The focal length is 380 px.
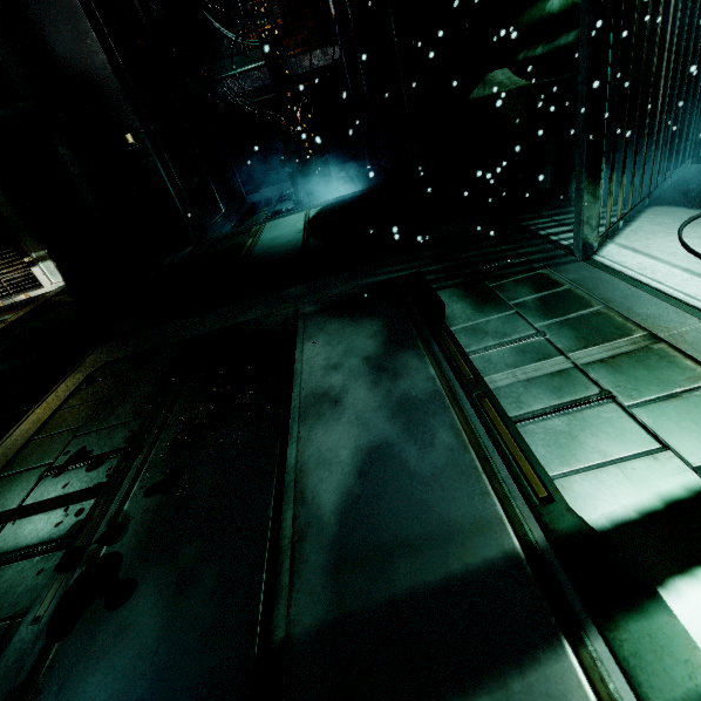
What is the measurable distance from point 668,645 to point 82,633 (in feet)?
4.76

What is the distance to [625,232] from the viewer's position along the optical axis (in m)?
2.25

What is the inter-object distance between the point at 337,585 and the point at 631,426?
1.00 metres

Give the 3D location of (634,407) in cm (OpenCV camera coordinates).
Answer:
(93, 19, 121)

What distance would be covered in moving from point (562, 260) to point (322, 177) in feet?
18.4

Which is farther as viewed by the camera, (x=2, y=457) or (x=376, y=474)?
(x=2, y=457)

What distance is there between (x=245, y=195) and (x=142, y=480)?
908 cm

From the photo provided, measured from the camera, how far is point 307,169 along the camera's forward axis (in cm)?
662

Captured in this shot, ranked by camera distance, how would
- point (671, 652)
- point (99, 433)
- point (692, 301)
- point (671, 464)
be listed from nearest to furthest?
point (671, 652), point (671, 464), point (692, 301), point (99, 433)

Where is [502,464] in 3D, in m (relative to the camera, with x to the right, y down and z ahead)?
(0.47, 0.35, 1.16)

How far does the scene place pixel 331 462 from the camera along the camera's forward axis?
1363 mm

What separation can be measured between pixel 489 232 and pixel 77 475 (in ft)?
9.77

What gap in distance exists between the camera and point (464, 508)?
1.07m

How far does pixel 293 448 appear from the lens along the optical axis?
4.85 feet

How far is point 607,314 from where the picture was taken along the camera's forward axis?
64.6 inches

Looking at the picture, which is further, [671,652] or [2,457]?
[2,457]

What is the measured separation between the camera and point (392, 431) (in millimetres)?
1403

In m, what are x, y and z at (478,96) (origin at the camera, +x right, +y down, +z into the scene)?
(1.46, -2.88, 4.21)

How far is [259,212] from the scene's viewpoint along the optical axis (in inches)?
299

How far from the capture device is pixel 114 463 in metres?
1.74

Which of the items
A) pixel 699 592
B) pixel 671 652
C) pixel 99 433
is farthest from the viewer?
pixel 99 433

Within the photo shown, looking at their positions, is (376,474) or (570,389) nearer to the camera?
(376,474)

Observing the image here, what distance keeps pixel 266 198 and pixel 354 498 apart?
9271 mm
